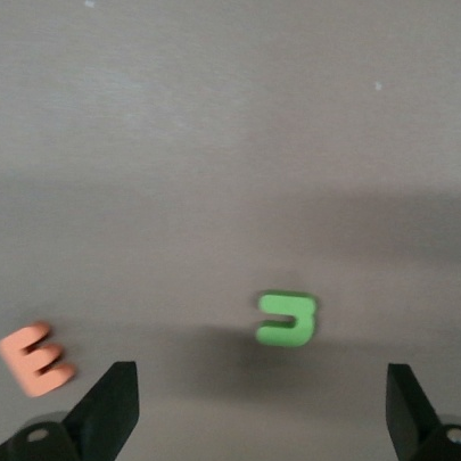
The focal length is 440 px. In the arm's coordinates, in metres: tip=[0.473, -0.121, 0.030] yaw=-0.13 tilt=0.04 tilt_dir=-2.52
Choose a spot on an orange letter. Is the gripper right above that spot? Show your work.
Orange letter: at (29, 361)
Spot straight below the gripper: (269, 347)
Gap right in the picture ≈ -0.111 m
Gap up in the picture ≈ -0.003 m
Picture right, in the arm's axes = (cos(yaw), sin(yaw)) = (cos(-0.13), sin(-0.13)) = (0.992, -0.130)
Picture up, in the arm's axes = (-sin(yaw), cos(yaw)) = (0.130, 0.992)
Move = gap right × picture right + gap up × picture up = -0.111 × (0.992, -0.130) + (-0.003) × (0.130, 0.992) = (-0.111, 0.011) m
Goal = tip + move = (0.473, -0.121) + (-0.111, 0.011) = (0.362, -0.110) m
Length of the move = √((-0.111)² + 0.011²) = 0.112 m
Lined up (within 0.02 m)? 0.112 ≥ 0.02, so no
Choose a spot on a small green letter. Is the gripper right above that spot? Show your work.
Small green letter: at (294, 332)
Spot straight below the gripper: (269, 347)
Gap right in the picture ≈ 0.012 m
Gap up in the picture ≈ 0.011 m
Picture right, in the arm's axes = (cos(yaw), sin(yaw)) = (cos(-0.13), sin(-0.13)) = (0.992, -0.130)
Picture up, in the arm's axes = (-sin(yaw), cos(yaw)) = (0.130, 0.992)
Move = gap right × picture right + gap up × picture up = 0.012 × (0.992, -0.130) + 0.011 × (0.130, 0.992) = (0.013, 0.009) m
Goal = tip + move = (0.473, -0.121) + (0.013, 0.009) = (0.486, -0.112) m
Length of the move = √(0.013² + 0.009²) = 0.016 m
Lined up (within 0.02 m)? 0.016 < 0.02, so yes
